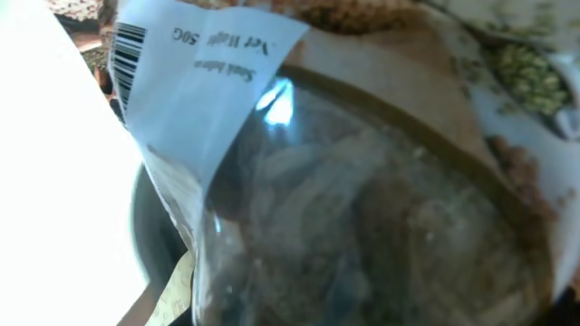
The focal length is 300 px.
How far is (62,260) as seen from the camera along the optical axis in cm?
42.7

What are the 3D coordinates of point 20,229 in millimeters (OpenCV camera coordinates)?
(-335, 82, 359)

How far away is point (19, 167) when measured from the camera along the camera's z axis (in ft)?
1.07

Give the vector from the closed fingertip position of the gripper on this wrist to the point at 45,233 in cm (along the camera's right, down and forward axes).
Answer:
(-32.3, 5.8, 28.8)

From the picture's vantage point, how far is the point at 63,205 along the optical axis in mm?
376

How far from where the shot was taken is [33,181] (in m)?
0.34

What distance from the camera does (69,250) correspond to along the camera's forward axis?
1.392 feet

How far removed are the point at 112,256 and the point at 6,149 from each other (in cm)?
24.6

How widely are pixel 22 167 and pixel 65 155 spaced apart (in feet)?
0.14

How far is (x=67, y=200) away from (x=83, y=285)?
0.20 metres

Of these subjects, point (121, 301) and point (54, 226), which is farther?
point (121, 301)

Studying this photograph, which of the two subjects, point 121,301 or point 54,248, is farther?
point 121,301

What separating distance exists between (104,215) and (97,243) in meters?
0.06

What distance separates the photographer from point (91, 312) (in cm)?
54.5

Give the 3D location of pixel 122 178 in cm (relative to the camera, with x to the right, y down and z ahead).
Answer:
(-23.8, 2.2, 41.1)

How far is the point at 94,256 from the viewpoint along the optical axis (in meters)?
0.46

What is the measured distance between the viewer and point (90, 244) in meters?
0.44

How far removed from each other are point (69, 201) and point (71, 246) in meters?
0.09

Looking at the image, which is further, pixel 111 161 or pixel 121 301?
pixel 121 301

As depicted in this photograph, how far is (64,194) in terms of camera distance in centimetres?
36.8

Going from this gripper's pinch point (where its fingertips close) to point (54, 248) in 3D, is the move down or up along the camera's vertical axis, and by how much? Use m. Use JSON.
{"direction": "down", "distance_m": 0.086}

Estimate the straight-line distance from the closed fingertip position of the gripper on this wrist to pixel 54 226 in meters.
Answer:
0.43

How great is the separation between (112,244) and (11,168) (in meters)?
0.20

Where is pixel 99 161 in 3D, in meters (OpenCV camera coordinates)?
(-0.249, -0.002, 0.377)
